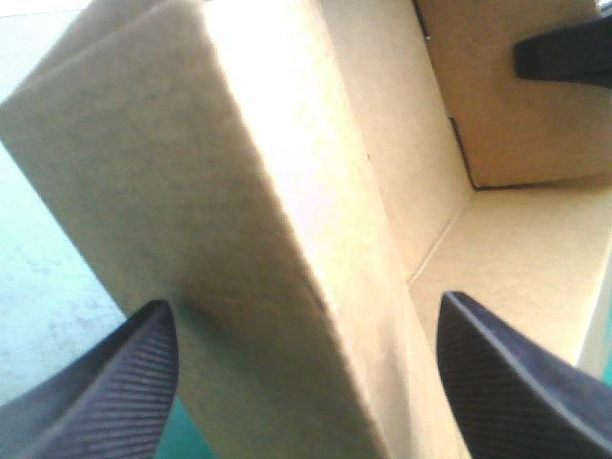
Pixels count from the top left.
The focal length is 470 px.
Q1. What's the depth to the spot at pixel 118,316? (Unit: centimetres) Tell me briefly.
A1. Close to 38.9 cm.

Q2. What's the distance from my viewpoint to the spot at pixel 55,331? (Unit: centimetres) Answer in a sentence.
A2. The camera is 36.5 cm from the spot at pixel 55,331.

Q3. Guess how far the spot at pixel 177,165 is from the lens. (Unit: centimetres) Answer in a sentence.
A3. Its depth is about 9.5 cm.

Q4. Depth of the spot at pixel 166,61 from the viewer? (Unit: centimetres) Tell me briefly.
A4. Maybe 8.1 cm.

